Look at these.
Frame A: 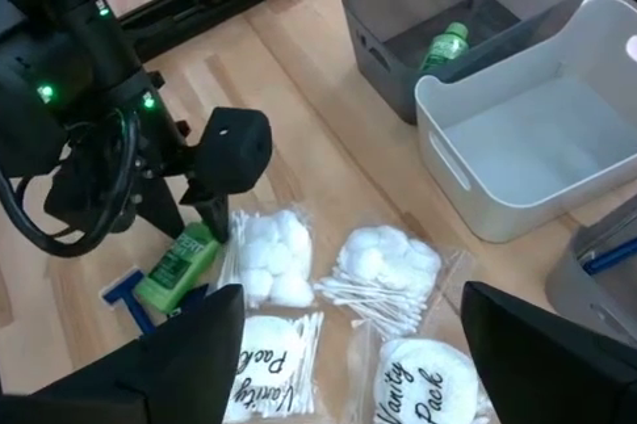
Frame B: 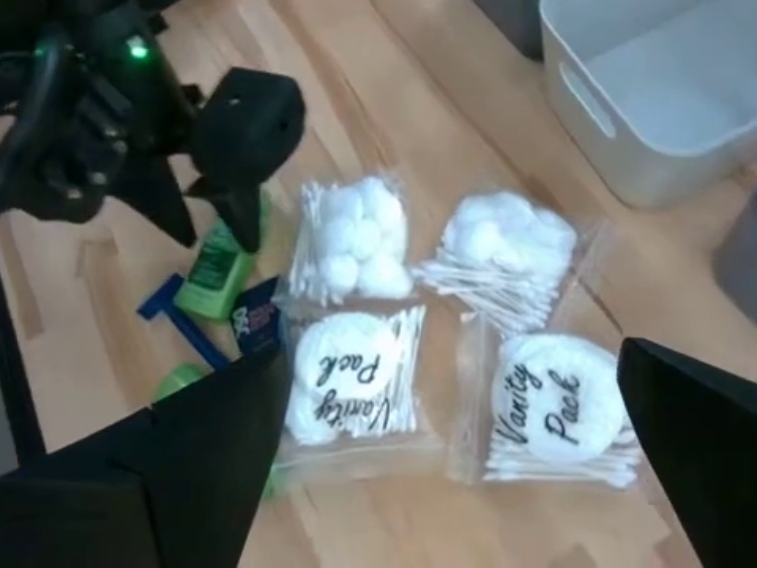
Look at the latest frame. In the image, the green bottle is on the left.
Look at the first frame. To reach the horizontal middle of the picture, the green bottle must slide right.
